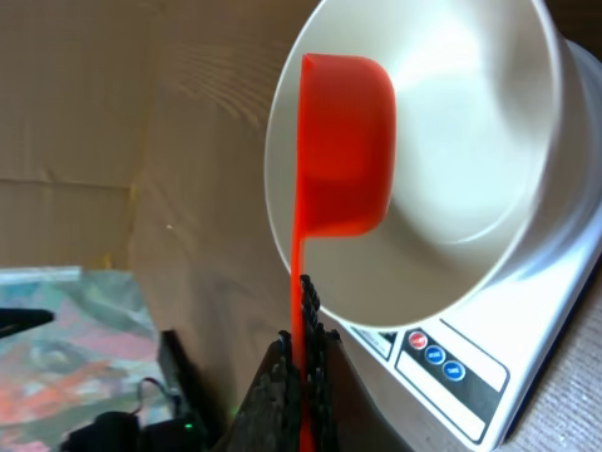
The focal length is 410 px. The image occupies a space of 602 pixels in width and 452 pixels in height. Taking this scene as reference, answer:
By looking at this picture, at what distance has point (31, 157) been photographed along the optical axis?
0.789m

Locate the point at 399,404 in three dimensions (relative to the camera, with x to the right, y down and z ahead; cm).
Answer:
(7.1, 12.8, 29.3)

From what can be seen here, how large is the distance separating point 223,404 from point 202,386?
0.073 metres

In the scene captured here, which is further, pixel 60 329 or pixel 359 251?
pixel 60 329

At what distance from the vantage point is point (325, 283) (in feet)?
0.713

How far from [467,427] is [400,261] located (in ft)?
0.335

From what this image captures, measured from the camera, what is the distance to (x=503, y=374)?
0.693 feet

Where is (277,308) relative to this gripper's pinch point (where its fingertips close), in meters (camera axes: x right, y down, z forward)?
(-0.022, 0.051, 0.330)

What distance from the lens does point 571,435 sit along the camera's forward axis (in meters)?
0.204

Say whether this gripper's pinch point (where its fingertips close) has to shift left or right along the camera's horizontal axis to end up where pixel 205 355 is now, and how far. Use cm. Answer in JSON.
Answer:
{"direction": "left", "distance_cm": 13.5}

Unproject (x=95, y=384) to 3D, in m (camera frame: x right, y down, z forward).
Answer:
(-0.562, 0.434, 1.099)

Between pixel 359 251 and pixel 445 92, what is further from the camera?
pixel 359 251

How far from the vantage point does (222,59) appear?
0.554 metres

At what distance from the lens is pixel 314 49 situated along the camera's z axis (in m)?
0.229

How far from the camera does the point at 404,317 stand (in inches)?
6.71

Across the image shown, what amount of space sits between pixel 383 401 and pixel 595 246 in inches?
7.39

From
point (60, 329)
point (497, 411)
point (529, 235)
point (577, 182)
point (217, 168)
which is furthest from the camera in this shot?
point (60, 329)

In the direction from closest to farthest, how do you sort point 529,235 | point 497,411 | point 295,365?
point 295,365 → point 529,235 → point 497,411

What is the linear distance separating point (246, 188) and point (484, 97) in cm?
33.0

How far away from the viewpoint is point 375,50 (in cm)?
23.0

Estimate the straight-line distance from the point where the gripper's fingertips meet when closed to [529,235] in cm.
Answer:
9.0

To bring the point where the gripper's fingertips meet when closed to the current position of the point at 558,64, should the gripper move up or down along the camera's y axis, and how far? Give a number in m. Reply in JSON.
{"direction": "up", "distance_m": 0.080}

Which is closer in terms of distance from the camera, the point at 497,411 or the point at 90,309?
the point at 497,411

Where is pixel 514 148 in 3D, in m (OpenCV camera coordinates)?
(0.098, -0.035, 0.188)

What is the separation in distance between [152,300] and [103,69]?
467mm

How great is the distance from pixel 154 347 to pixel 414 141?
1103 mm

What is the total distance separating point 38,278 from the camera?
89.7 cm
